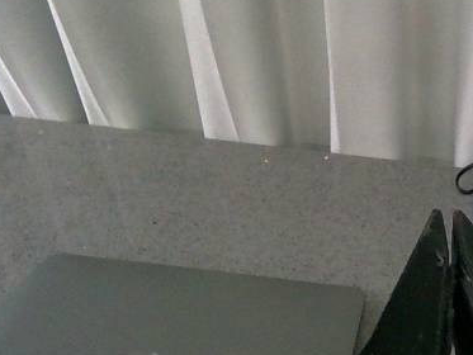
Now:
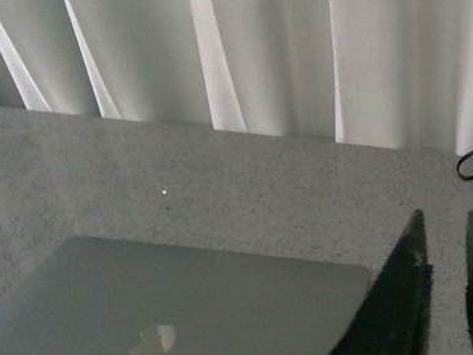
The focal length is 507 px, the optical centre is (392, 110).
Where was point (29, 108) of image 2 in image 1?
[14, 114]
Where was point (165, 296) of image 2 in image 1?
[149, 319]
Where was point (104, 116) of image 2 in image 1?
[91, 123]
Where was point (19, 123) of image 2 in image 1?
[3, 130]
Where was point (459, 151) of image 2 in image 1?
[459, 163]
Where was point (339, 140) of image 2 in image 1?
[334, 150]
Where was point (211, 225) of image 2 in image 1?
[199, 241]
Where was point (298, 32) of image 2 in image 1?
[292, 38]
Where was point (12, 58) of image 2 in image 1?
out of view
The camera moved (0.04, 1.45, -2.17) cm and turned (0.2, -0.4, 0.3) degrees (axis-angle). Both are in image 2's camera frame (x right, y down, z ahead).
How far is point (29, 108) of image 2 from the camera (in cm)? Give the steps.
Same point in image 1: (14, 114)
Lens distortion: too large to triangulate
Estimated depth ≈ 75.2 cm
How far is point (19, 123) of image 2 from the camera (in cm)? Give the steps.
Same point in image 1: (3, 130)
Lens distortion: too large to triangulate
Estimated depth ≈ 71.3 cm
